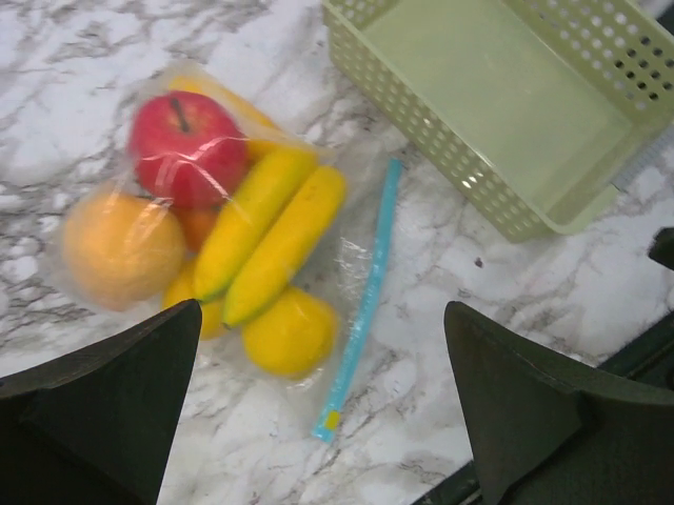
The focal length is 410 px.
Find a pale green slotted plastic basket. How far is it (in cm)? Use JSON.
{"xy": [528, 97], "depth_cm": 42.7}
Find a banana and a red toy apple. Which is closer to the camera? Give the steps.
Banana: pixel (281, 253), depth: about 28.7 cm
Red toy apple: pixel (185, 142), depth: about 25.2 cm
Comparison: 25.2 < 28.7
Closer to the camera: red toy apple
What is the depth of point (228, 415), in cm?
35.7
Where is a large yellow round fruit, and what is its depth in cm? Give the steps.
Location: (122, 247)
Edges: (69, 272), (176, 219)
Span in pixels = sqrt((176 - 69)^2 + (272 - 219)^2) = 119 px
True span: about 7.4 cm
Distance from the camera = focal length * true span / span in pixels = 410 * 7.4 / 119 = 25.5 cm
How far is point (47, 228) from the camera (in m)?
0.378
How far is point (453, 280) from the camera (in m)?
0.389
